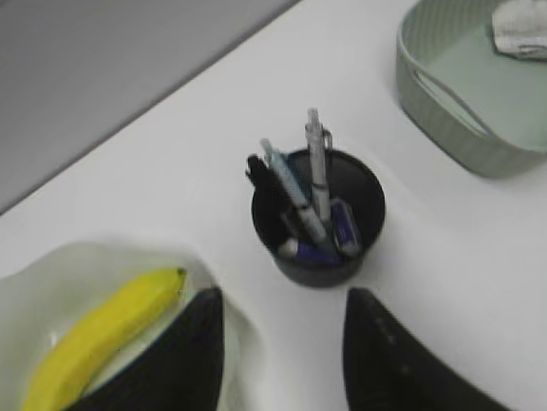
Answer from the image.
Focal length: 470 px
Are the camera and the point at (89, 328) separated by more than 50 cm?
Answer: no
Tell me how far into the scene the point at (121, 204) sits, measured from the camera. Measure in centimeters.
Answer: 40.0
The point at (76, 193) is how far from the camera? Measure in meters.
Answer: 0.407
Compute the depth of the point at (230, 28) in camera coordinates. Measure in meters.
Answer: 0.420
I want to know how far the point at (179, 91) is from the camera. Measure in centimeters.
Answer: 42.8
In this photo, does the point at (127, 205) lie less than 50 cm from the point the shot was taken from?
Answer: yes
